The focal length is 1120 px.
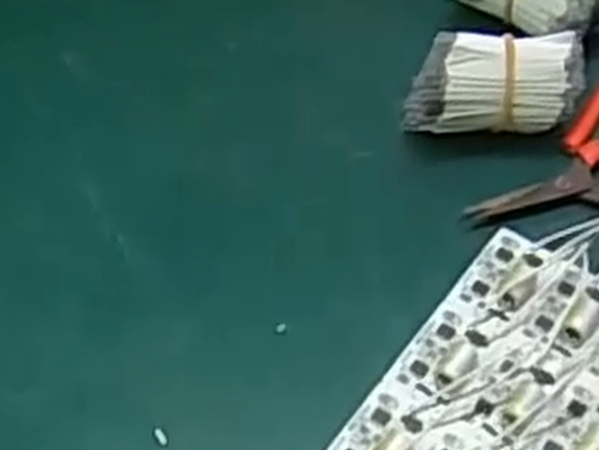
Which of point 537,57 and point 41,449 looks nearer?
point 41,449

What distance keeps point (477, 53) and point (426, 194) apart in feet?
0.164

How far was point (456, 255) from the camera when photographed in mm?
357

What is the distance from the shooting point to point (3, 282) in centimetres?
36.1

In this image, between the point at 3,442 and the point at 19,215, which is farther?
the point at 19,215

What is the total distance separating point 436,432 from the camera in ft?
1.047

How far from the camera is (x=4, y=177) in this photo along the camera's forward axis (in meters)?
0.387

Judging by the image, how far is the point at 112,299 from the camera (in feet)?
1.162

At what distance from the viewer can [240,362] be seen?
0.338 metres

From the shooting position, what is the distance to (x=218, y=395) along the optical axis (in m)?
0.332

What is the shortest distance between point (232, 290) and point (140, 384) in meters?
0.042

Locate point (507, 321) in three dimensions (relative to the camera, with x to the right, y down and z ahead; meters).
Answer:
(0.063, 0.030, 0.340)

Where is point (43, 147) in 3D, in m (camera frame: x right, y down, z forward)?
(-0.090, -0.027, 0.393)

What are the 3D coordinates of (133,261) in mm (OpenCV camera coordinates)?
(-53, 12, 363)

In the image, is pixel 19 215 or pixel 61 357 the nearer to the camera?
pixel 61 357

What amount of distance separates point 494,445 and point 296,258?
3.52 inches

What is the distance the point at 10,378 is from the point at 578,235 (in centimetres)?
18.2

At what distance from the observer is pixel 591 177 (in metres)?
0.366

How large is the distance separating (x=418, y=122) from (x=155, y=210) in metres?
0.093

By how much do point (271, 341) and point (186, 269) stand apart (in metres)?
0.039

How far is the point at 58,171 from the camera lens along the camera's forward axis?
38.7 centimetres
